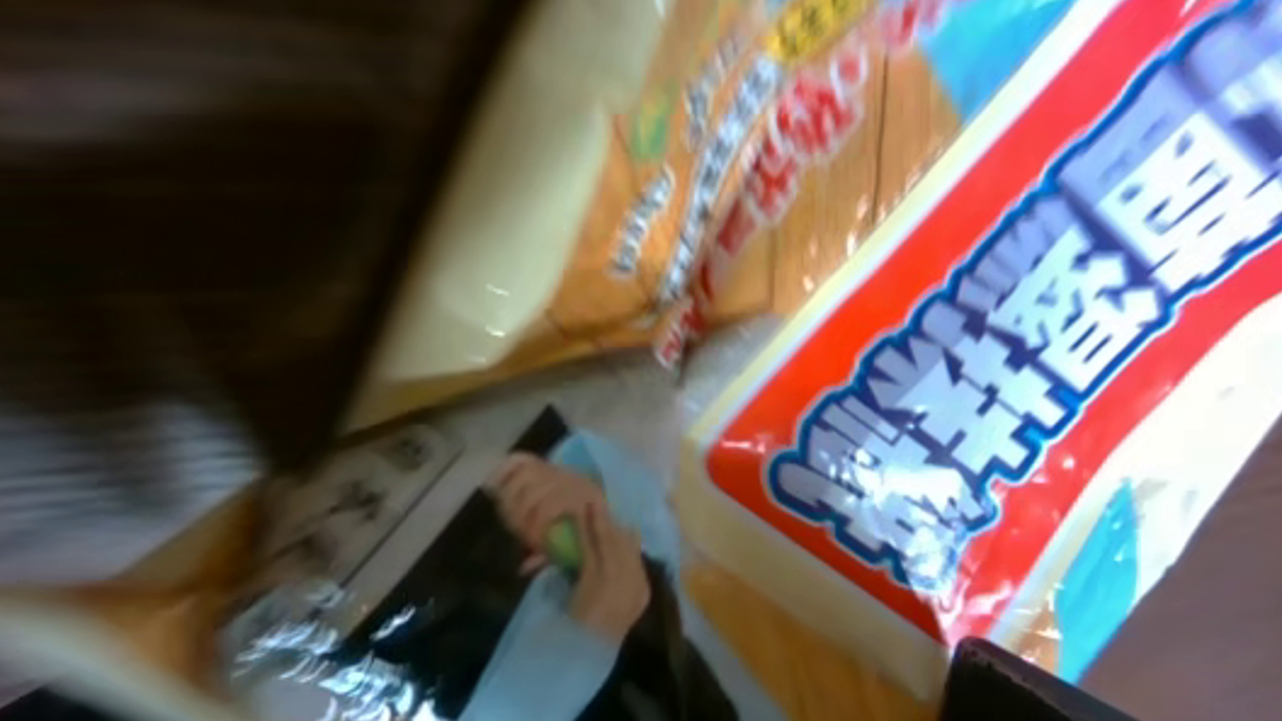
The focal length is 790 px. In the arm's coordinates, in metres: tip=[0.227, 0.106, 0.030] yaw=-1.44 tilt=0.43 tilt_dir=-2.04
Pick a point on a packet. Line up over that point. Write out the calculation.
Packet: at (727, 100)
Spot straight below the gripper: (472, 479)
Error right in the image ≈ 0.029 m
Error up in the image ≈ 0.058 m
Image right, in the arm's axes = (cos(yaw), sin(yaw)) = (cos(-1.44), sin(-1.44)) = (0.130, -0.991)
Image up, in the arm's axes = (-sin(yaw), cos(yaw)) = (0.991, 0.130)
Move = error right × image right + error up × image up = 0.029 × (0.130, -0.991) + 0.058 × (0.991, 0.130) = (0.061, -0.021) m
New position = tip + move = (0.227, 0.106) + (0.061, -0.021) = (0.288, 0.085) m
Length of the move = √(0.061² + (-0.021)²) = 0.065 m
Lined up before moving (within 0.02 m)? 0.065 ≥ 0.02, so no
